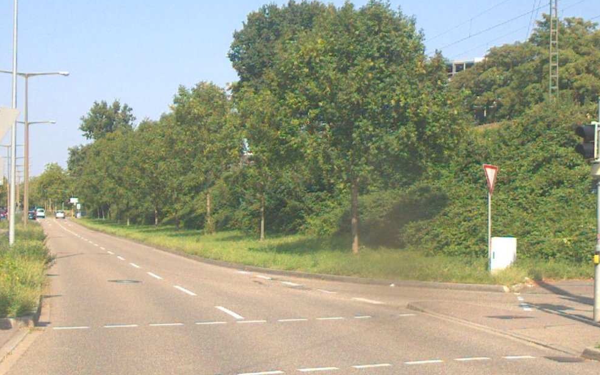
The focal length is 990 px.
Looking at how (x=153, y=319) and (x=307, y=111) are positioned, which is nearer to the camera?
(x=153, y=319)

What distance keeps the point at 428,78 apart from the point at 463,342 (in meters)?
19.9

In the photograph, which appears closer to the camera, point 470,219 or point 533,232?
point 533,232

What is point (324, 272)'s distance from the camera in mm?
28464

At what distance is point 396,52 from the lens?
3184cm

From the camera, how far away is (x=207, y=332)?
13386 mm

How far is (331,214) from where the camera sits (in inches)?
1806

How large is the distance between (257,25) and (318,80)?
35.5m

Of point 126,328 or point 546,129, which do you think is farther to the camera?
point 546,129

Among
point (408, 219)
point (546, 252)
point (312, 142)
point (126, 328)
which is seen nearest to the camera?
point (126, 328)

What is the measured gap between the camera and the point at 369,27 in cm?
3189

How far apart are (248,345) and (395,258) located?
736 inches

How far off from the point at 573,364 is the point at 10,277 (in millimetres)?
10352

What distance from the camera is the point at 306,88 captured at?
32329mm

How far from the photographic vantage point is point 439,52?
32.6 m

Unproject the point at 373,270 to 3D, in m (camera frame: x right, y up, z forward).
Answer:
(2.00, -2.18, 27.01)

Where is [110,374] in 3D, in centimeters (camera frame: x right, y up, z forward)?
(-195, -183, 1003)

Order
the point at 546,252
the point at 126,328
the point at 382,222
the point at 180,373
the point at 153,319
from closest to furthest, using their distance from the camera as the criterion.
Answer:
the point at 180,373
the point at 126,328
the point at 153,319
the point at 546,252
the point at 382,222

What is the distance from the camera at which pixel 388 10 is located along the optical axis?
32152mm

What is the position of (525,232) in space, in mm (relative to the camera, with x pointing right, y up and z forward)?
(6838, -1308, 30001)

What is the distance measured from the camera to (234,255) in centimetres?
3594

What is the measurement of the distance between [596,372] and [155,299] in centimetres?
1037

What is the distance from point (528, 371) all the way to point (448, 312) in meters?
6.54
